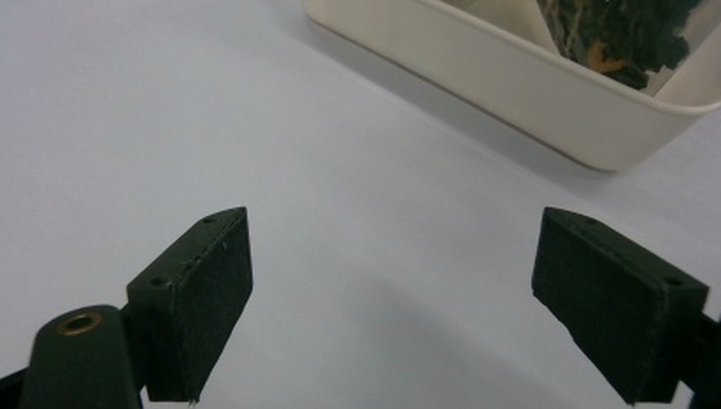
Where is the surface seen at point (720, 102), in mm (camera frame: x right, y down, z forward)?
(132, -37, 139)

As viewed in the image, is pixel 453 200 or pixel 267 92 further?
pixel 267 92

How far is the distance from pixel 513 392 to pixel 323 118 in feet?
0.483

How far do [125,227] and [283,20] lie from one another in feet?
0.526

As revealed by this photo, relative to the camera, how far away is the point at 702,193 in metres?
0.185

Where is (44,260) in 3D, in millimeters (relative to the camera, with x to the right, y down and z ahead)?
(-123, 22, 147)

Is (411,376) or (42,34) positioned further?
(42,34)

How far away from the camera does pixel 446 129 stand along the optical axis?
0.199 meters

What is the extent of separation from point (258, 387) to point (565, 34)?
0.670 feet

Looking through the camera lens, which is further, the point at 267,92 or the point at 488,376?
the point at 267,92

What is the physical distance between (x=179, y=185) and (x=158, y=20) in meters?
0.132

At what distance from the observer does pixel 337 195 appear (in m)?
0.172

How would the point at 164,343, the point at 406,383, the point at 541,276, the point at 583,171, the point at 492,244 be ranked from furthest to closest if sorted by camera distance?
the point at 583,171 > the point at 492,244 > the point at 406,383 > the point at 541,276 > the point at 164,343

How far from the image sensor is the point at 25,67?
0.672 feet

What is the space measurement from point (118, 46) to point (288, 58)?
0.324 ft

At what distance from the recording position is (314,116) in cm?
19.8

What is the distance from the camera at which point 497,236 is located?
0.166 m

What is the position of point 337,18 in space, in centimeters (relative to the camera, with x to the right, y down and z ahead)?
(-1.3, -10.7, 21.8)

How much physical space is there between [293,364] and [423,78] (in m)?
0.166

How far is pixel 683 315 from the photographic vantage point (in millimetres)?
64

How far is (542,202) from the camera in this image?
177 millimetres

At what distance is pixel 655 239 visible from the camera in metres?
0.170

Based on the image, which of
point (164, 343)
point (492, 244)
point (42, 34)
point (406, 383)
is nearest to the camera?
point (164, 343)
